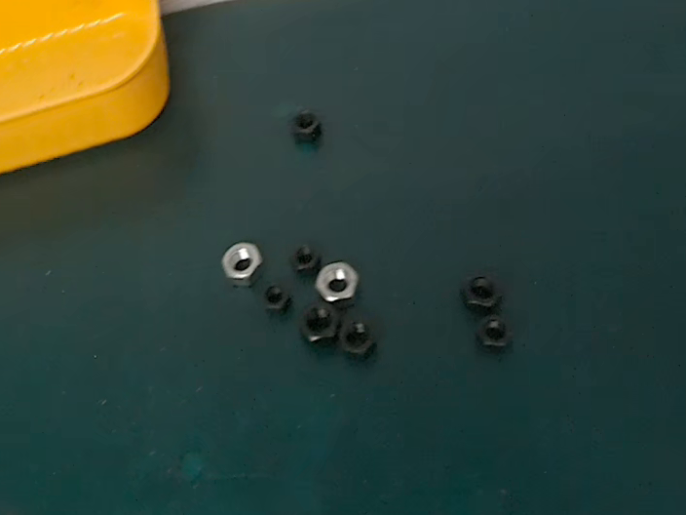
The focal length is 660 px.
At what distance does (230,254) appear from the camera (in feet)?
1.449

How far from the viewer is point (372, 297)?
42.9 cm

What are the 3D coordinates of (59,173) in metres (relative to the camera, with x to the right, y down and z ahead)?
(-0.231, -0.064, 0.499)

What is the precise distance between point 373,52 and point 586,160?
0.588 ft

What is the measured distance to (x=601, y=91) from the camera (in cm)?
50.7

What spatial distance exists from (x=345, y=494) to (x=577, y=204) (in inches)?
9.09

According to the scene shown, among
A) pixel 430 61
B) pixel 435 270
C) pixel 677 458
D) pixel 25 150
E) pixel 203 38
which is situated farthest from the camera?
pixel 203 38

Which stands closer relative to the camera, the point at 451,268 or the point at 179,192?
the point at 451,268

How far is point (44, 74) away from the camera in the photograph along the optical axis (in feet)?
1.779

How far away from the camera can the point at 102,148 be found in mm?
511

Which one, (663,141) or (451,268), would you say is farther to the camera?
(663,141)

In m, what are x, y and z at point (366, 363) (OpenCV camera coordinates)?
(0.011, 0.059, 0.406)

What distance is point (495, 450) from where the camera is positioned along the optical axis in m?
0.378

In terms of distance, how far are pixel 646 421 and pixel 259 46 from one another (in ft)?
1.256

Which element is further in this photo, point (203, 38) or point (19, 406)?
point (203, 38)

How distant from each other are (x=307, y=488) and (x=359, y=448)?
3.6cm

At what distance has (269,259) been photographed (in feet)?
1.463

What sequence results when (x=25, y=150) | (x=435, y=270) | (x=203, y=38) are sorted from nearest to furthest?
(x=435, y=270) → (x=25, y=150) → (x=203, y=38)

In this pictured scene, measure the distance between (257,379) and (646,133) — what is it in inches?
11.97

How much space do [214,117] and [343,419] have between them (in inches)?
10.07

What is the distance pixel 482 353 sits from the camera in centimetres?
40.7

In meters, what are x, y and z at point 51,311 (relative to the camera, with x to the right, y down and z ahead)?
(-0.206, 0.035, 0.433)

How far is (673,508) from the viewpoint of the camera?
0.362 meters
